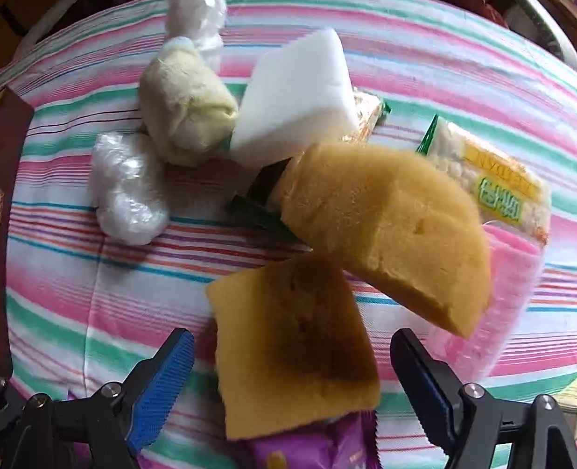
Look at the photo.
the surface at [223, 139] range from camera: 12.8 centimetres
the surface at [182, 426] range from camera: 11.8 centimetres
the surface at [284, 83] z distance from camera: 12.9 centimetres
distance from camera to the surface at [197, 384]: 12.5 centimetres
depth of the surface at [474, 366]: 8.9 centimetres
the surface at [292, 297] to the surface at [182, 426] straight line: 9.5 centimetres
